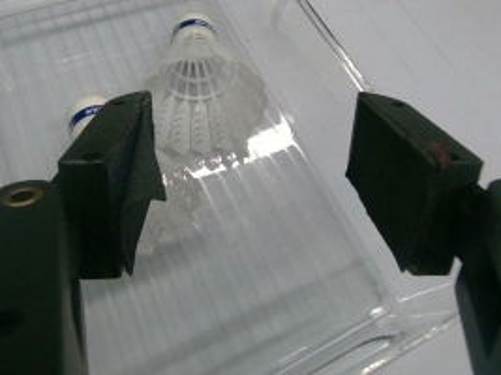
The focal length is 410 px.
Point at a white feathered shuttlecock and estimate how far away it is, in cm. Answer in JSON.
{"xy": [209, 90], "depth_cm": 22.5}
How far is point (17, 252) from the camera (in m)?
0.063
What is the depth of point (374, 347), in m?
0.186
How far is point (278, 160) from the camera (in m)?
0.226
